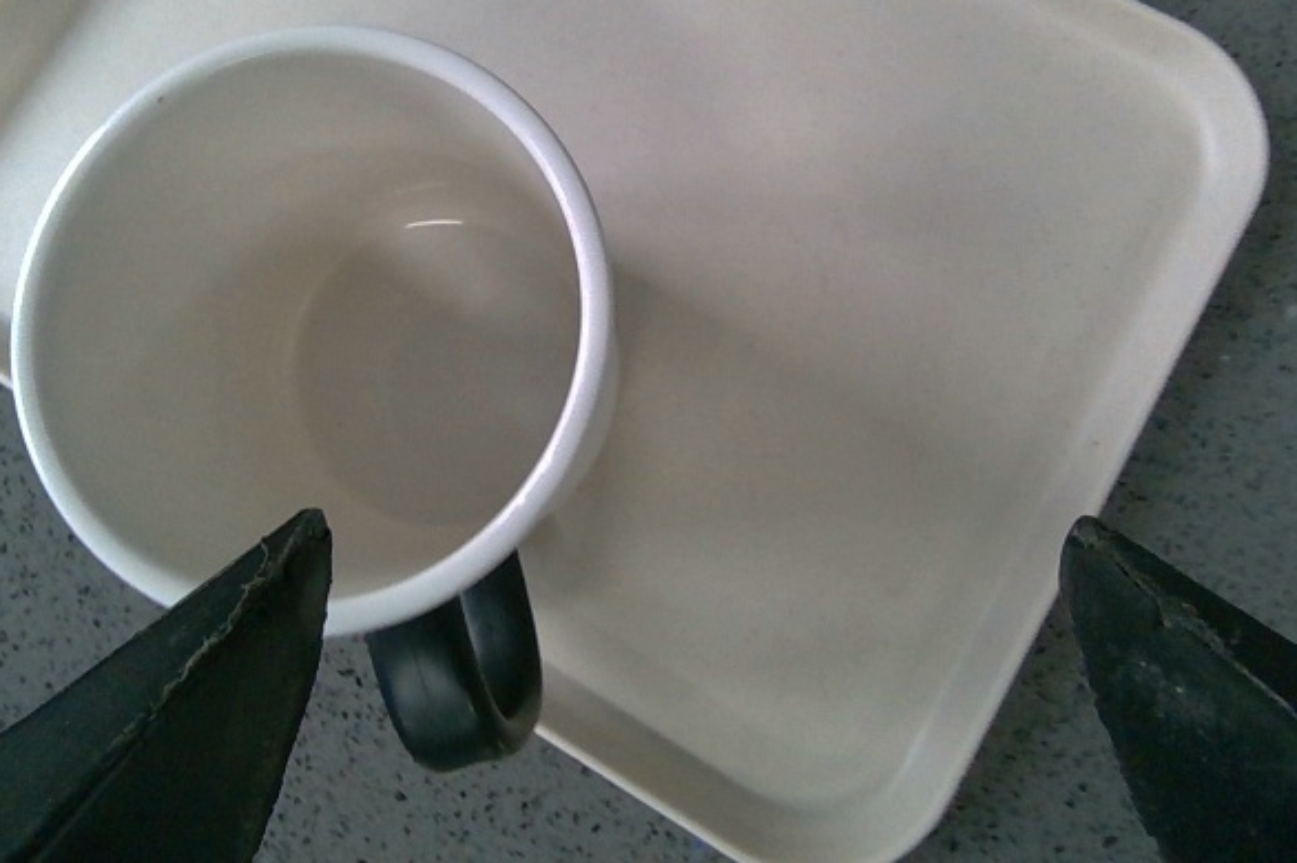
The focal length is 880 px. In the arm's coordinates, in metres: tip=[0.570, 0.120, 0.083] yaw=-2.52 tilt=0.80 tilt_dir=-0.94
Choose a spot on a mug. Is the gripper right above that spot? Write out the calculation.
Mug: at (317, 271)
Spot straight below the gripper: (658, 565)
Gap right in the picture ≈ -0.085 m
Gap up in the picture ≈ 0.069 m
Picture right, in the arm's axes = (cos(yaw), sin(yaw)) = (cos(-2.52), sin(-2.52)) = (-0.813, -0.582)
Picture up, in the arm's axes = (-sin(yaw), cos(yaw)) = (0.582, -0.813)
Move = gap right × picture right + gap up × picture up = -0.085 × (-0.813, -0.582) + 0.069 × (0.582, -0.813) = (0.109, -0.007) m
Goal = tip + move = (0.570, 0.120) + (0.109, -0.007) = (0.679, 0.113) m
Distance to move = √(0.109² + (-0.007)²) = 0.109 m
Lined up (within 0.02 m)? 0.109 ≥ 0.02, so no
